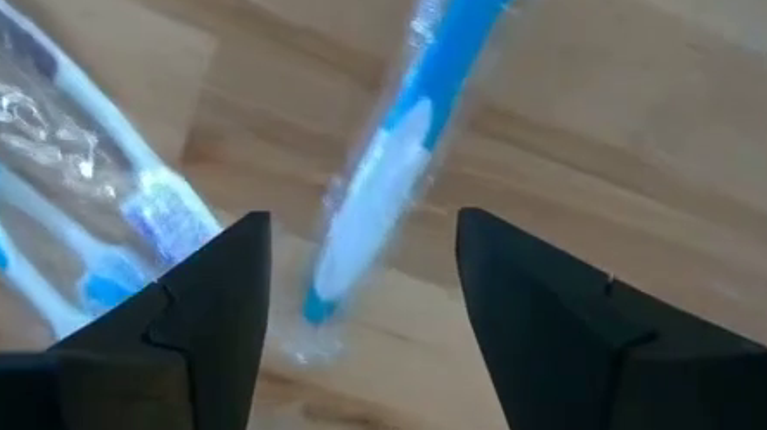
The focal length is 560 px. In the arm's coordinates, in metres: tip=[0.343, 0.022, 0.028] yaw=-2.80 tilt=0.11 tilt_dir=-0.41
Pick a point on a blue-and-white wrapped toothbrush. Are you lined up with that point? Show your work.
Blue-and-white wrapped toothbrush: pixel (448, 83)
Where the gripper would land: (372, 173)
Error right in the image ≈ 0.017 m
Error up in the image ≈ 0.023 m
Image right, in the arm's axes = (cos(yaw), sin(yaw)) = (cos(-2.80), sin(-2.80)) = (-0.942, -0.335)
Image up, in the arm's axes = (-sin(yaw), cos(yaw)) = (0.335, -0.942)
Move = error right · image right + error up · image up = 0.017 · (-0.942, -0.335) + 0.023 · (0.335, -0.942) = (-0.008, -0.027) m
Goal = tip + move = (0.343, 0.022) + (-0.008, -0.027) = (0.335, -0.005) m
Length of the move = √((-0.008)² + (-0.027)²) = 0.028 m
Lined up (within 0.02 m)? 0.028 ≥ 0.02, so no
